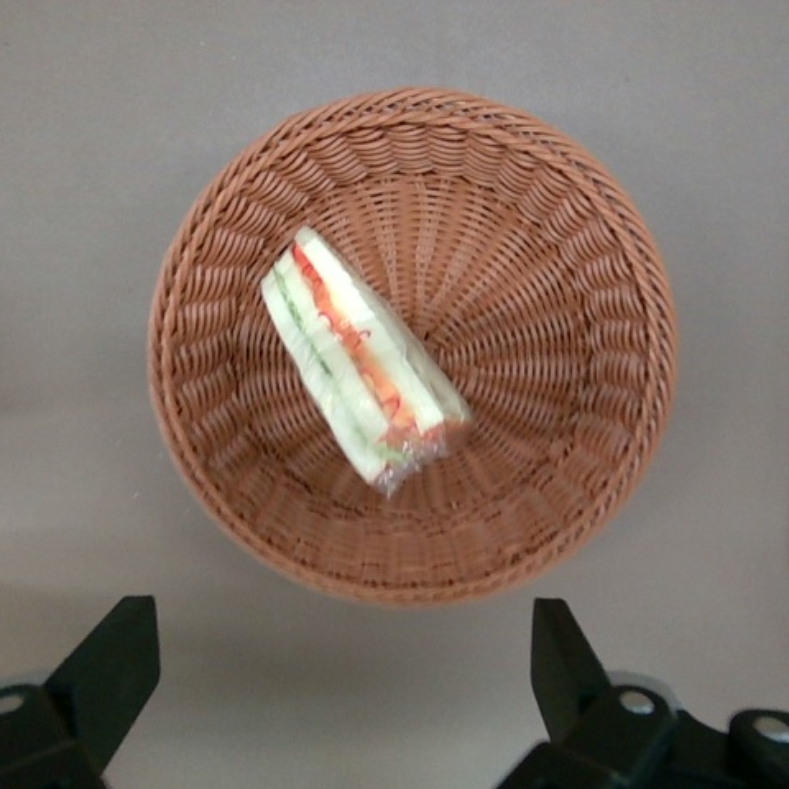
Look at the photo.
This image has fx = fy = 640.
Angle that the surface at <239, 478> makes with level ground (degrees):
60
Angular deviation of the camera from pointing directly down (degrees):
15
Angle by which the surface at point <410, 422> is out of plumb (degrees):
67
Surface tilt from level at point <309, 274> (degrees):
51
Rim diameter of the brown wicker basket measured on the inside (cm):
27.1
